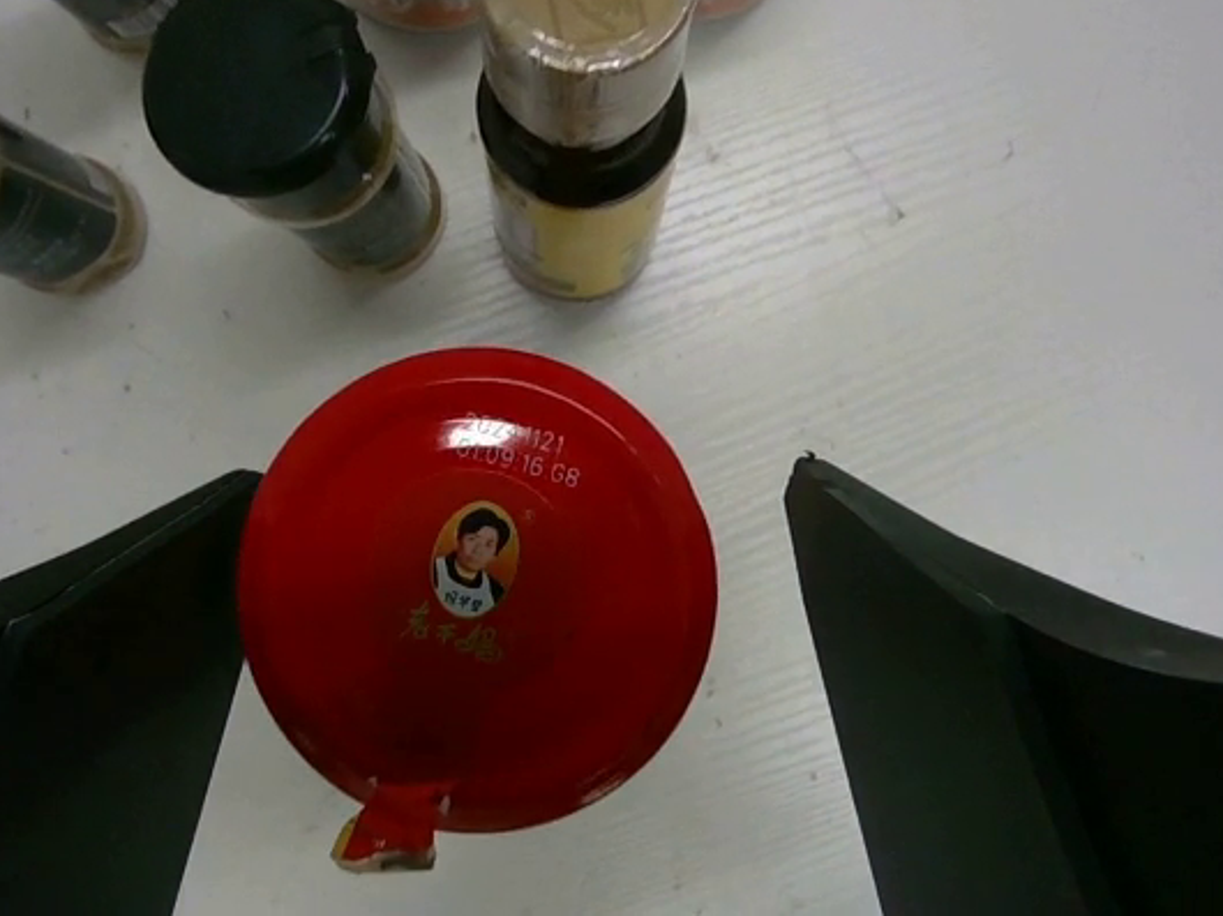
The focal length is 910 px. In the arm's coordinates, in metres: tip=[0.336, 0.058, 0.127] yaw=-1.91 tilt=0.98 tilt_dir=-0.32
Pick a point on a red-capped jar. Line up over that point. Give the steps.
Red-capped jar: at (476, 594)
Where the gripper would land: (527, 487)
Offset right in the picture ≈ -0.003 m
Offset up in the picture ≈ -0.012 m
Picture right, in the arm's axes = (cos(yaw), sin(yaw)) = (cos(-1.91), sin(-1.91)) = (-0.333, -0.943)
Picture up, in the arm's axes = (-sin(yaw), cos(yaw)) = (0.943, -0.333)
Move = offset right · picture right + offset up · picture up = -0.003 · (-0.333, -0.943) + (-0.012) · (0.943, -0.333) = (-0.010, 0.007) m
Target = tip + move = (0.336, 0.058) + (-0.010, 0.007) = (0.326, 0.065) m
Length of the move = √((-0.010)² + 0.007²) = 0.012 m
Lined up to begin with (within 0.02 m)? 0.012 < 0.02, so yes
